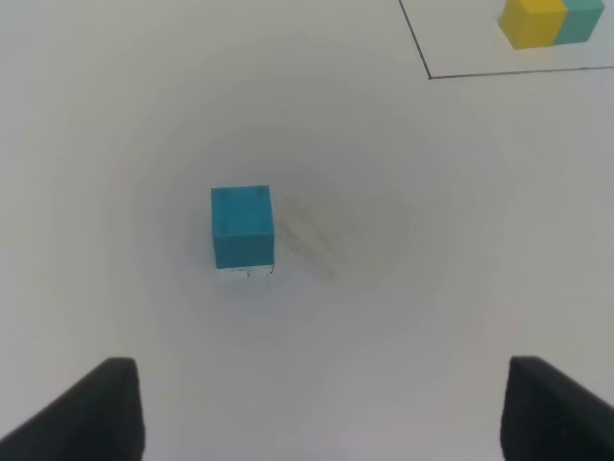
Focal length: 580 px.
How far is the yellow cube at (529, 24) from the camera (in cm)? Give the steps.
Physical span ≈ 5.5 cm
Opposite edges: (500, 24), (562, 24)
Span in the image = 562 − 500 = 62 px
Distance from the camera = focal length × physical span ÷ span in the image = 580 × 5.5 ÷ 62 = 51.5 cm
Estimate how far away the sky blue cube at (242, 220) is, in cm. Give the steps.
Physical span ≈ 5.2 cm
Opposite edges: (240, 187), (245, 266)
Span in the image = √((245 − 240)² + (266 − 187)²) = 79 px
Distance from the camera = focal length × physical span ÷ span in the image = 580 × 5.2 ÷ 79 = 38.2 cm
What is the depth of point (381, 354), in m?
0.362
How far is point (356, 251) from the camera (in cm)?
40.4
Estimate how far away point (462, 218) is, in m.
0.424
